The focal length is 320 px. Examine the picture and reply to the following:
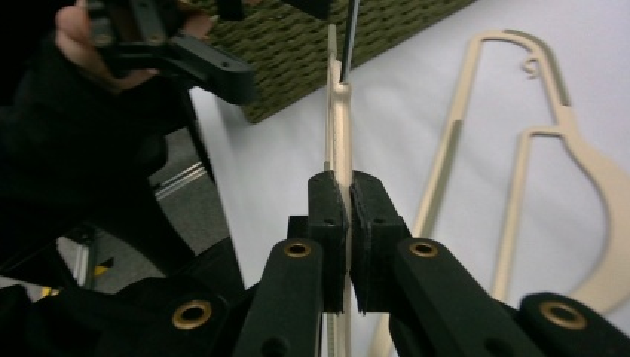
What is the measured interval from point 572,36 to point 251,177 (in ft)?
1.06

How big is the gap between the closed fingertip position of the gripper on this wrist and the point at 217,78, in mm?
82

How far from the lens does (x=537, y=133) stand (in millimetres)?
241

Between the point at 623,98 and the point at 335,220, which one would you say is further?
the point at 623,98

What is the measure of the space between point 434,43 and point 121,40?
0.31m

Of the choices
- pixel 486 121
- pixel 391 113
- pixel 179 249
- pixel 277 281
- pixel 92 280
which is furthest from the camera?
pixel 92 280

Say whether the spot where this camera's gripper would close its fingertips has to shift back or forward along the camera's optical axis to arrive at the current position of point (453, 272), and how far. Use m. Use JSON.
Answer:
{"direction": "back", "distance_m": 0.049}

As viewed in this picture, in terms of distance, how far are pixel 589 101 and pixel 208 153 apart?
13.87 inches

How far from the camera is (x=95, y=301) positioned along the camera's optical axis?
0.32 meters

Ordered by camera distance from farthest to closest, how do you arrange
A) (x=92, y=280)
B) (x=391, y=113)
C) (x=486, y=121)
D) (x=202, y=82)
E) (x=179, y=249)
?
(x=92, y=280)
(x=179, y=249)
(x=391, y=113)
(x=486, y=121)
(x=202, y=82)

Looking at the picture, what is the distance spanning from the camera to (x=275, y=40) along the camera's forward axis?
318 mm

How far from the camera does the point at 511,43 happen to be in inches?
12.24

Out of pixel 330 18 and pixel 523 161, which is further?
pixel 330 18

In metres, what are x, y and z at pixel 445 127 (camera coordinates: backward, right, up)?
(-0.276, 0.112, 0.044)

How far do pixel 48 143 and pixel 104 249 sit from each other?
4.264ft

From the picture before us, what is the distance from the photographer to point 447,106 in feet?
0.95

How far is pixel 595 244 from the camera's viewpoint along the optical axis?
186 mm

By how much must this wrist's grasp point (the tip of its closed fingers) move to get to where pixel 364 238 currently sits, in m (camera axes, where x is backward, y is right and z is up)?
(0.034, 0.003, -0.008)

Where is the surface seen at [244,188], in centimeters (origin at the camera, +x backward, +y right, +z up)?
(-31.2, -6.7, -1.0)

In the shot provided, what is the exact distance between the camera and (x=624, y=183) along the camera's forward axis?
0.655 ft

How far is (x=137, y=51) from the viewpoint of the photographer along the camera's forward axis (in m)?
0.16

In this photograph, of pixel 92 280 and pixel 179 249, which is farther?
pixel 92 280

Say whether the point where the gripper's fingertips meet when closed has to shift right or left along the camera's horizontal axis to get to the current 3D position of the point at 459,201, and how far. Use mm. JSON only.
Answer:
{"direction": "right", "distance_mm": 95}

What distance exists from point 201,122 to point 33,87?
18.1cm

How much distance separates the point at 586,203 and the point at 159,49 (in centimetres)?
26.1

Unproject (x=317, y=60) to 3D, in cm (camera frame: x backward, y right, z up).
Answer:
(-34.7, 0.3, 12.7)

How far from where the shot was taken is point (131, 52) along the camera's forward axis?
0.16 metres
